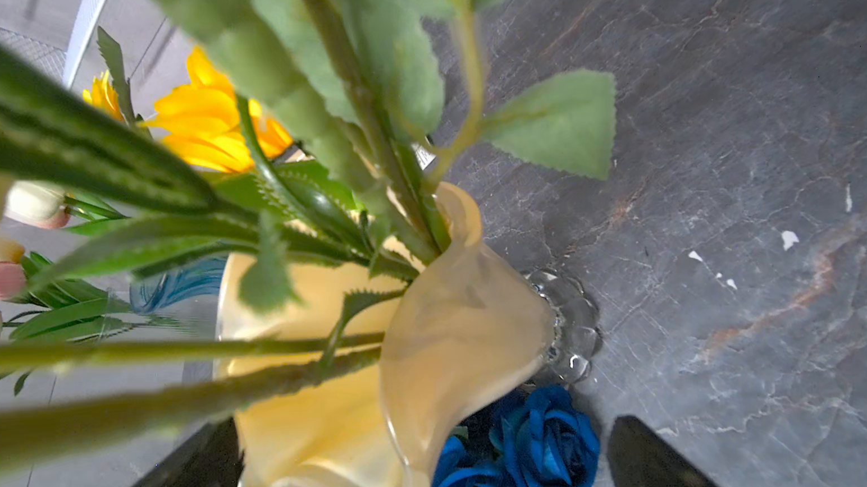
How far must the fingertips go to be at the yellow vase seen at 389,424?
Answer:
0.5 inches.
